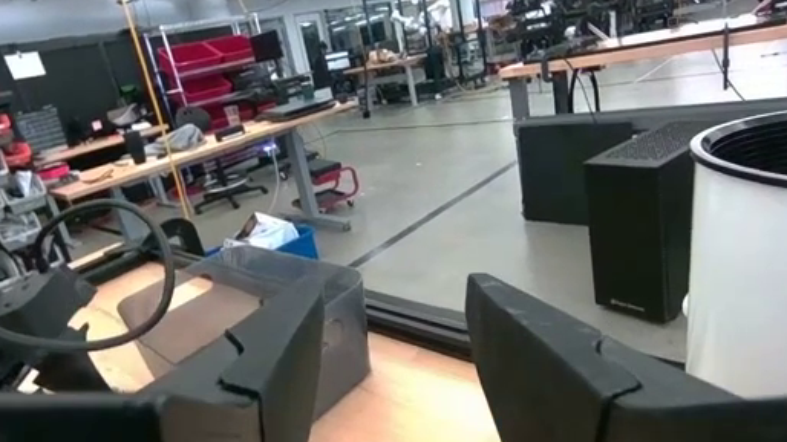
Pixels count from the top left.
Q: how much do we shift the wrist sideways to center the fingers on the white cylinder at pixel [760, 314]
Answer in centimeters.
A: Estimate: 9.7 cm to the right.
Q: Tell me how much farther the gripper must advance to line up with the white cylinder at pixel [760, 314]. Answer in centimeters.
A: I'd say 1.5 cm.
